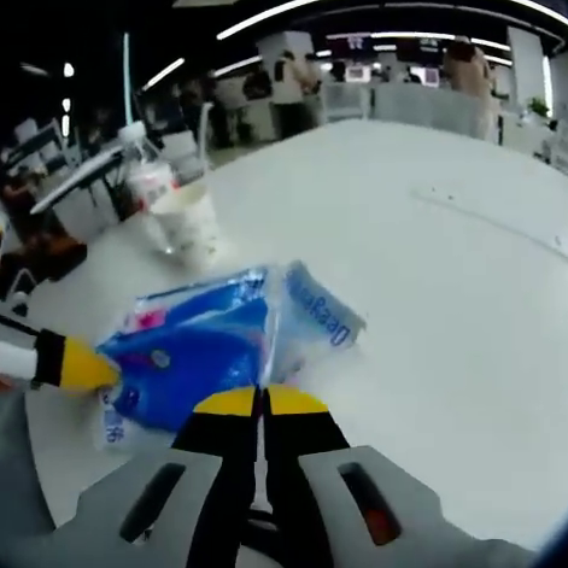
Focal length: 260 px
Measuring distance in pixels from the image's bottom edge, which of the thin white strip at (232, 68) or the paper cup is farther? the thin white strip
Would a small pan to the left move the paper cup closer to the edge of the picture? no
